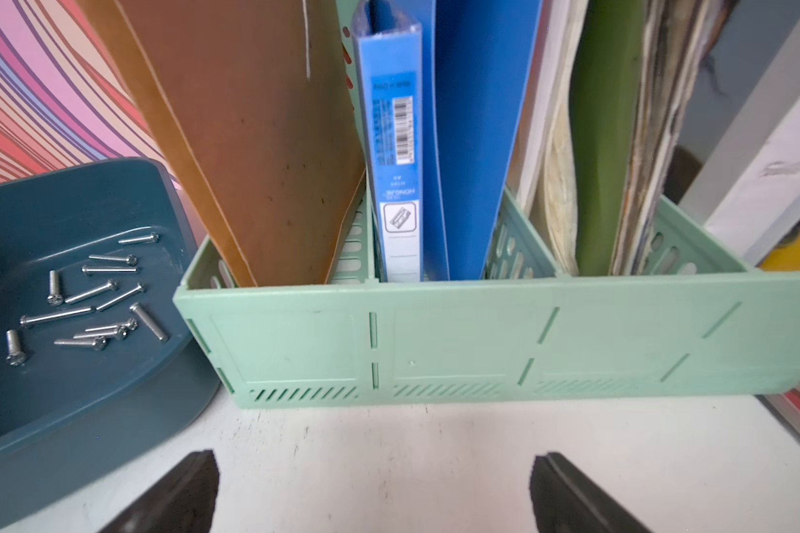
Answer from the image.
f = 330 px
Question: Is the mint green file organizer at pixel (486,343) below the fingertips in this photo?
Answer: No.

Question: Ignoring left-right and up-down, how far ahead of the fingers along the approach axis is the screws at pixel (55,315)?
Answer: The approach depth from the fingertips to the screws at pixel (55,315) is about 14.2 cm.

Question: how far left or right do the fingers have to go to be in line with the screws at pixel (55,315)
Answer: Lining my fingers up with the screws at pixel (55,315) takes a sideways move of 24.3 cm left.

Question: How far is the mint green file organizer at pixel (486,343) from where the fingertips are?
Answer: The Euclidean distance from the gripper fingertips to the mint green file organizer at pixel (486,343) is 9.0 cm.

